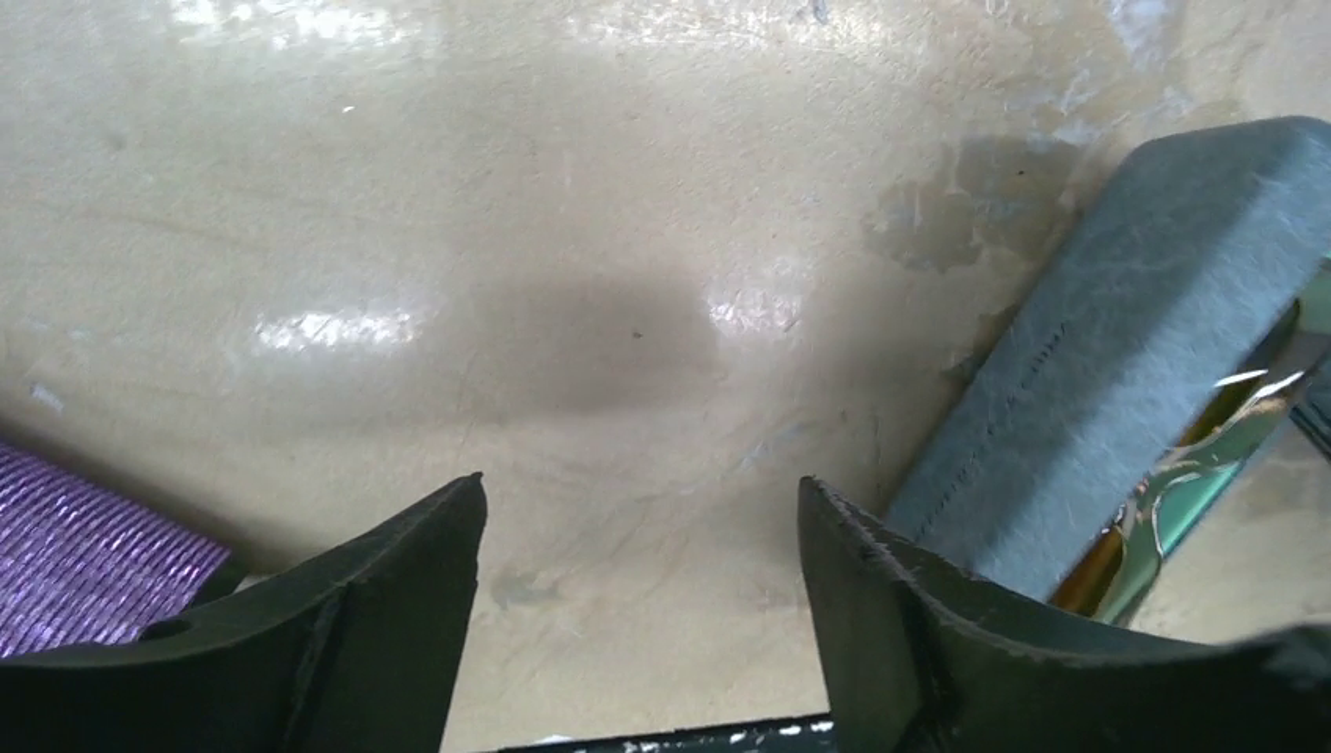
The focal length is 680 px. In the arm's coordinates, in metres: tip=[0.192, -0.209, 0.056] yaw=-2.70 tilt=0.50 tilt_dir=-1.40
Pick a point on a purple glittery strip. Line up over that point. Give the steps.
Purple glittery strip: pixel (104, 568)
Spot straight below the gripper: (621, 405)
Gap right in the image ≈ -0.123 m
Gap up in the image ≈ -0.022 m
Image right, in the arm's axes = (cos(yaw), sin(yaw)) = (cos(-2.70), sin(-2.70)) = (-0.904, -0.427)
Image up, in the arm's axes = (-sin(yaw), cos(yaw)) = (0.427, -0.904)
Move = gap right × image right + gap up × image up = -0.123 × (-0.904, -0.427) + (-0.022) × (0.427, -0.904) = (0.102, 0.072) m
Goal = tip + move = (0.192, -0.209) + (0.102, 0.072) = (0.294, -0.137) m
Length of the move = √(0.102² + 0.072²) = 0.125 m
Lined up before the move (within 0.02 m)? 0.125 ≥ 0.02, so no
